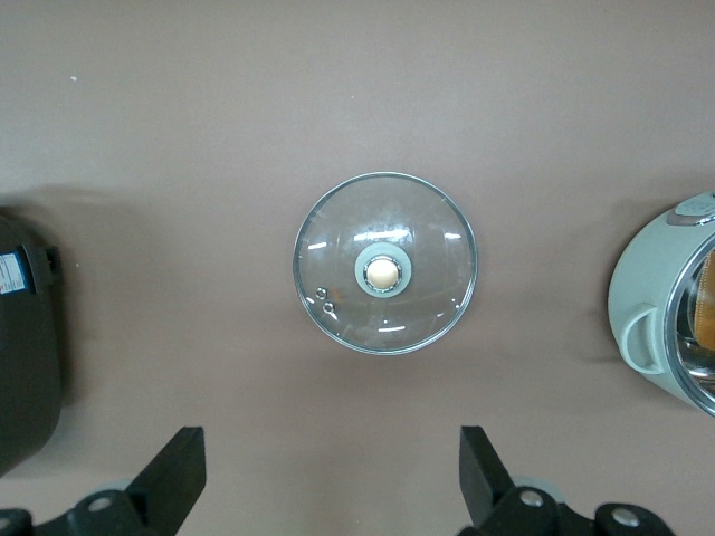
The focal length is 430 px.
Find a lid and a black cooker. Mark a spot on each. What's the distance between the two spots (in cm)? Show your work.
Lid: pixel (385, 262), depth ≈ 53.3 cm
Black cooker: pixel (22, 335), depth ≈ 52.1 cm
Offset in the image plane ≈ 45.0 cm
Depth offset = 53.3 - 52.1 = 1.2 cm
Distance = √(offset in the image plane² + depth offset²) = √(45.0² + 1.2²) = 45.0 cm
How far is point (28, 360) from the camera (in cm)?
52.9
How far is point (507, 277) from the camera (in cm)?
55.8
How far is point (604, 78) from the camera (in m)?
0.511
